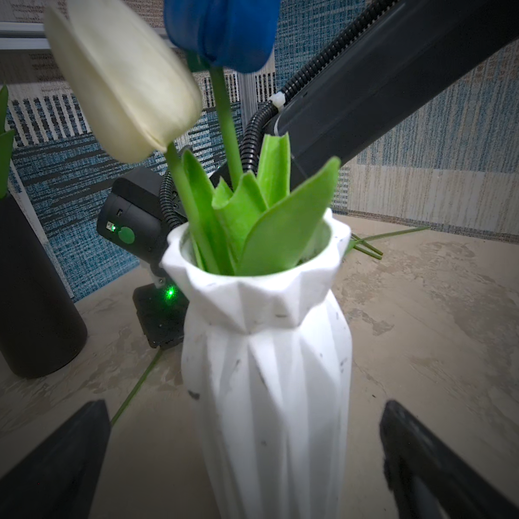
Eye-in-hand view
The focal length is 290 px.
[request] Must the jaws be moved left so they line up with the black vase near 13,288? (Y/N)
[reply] Y
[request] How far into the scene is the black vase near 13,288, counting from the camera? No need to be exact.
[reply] Depth: 34 centimeters.
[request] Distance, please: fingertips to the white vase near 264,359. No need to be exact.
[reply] The white vase near 264,359 is 2 centimeters away.
